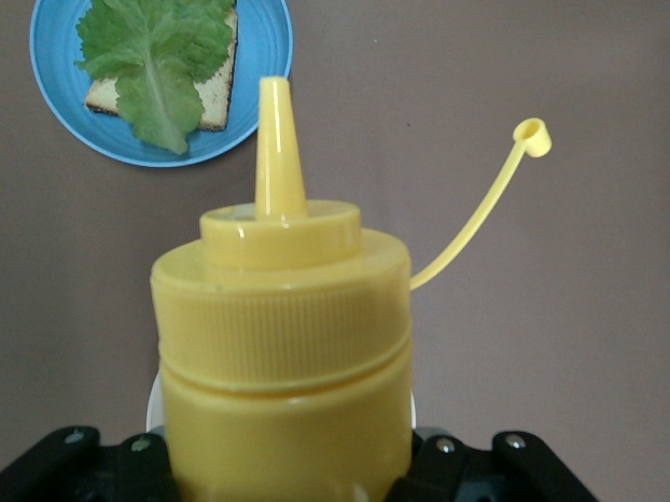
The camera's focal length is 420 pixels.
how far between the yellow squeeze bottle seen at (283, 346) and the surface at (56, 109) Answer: The straight-line distance between the yellow squeeze bottle seen at (283, 346) and the surface at (56, 109) is 13.2 inches.
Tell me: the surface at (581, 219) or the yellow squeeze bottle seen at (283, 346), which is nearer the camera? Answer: Comparing the surface at (581, 219) with the yellow squeeze bottle seen at (283, 346), the nearer to the camera is the yellow squeeze bottle seen at (283, 346).
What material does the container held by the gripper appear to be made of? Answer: Plastic
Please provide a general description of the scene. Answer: A yellow squeeze bottle with a pointed nozzle and an open, tethered cap stands in the foreground, between two black gripper fingers. Behind it, at the upper left, a blue plate holds a slice of bread topped with a green lettuce leaf. The items are set against a plain brownish-grey surface.
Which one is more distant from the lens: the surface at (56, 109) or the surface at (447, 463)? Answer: Between the surface at (56, 109) and the surface at (447, 463), the one lying at greater depth is the surface at (56, 109).
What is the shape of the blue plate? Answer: Round
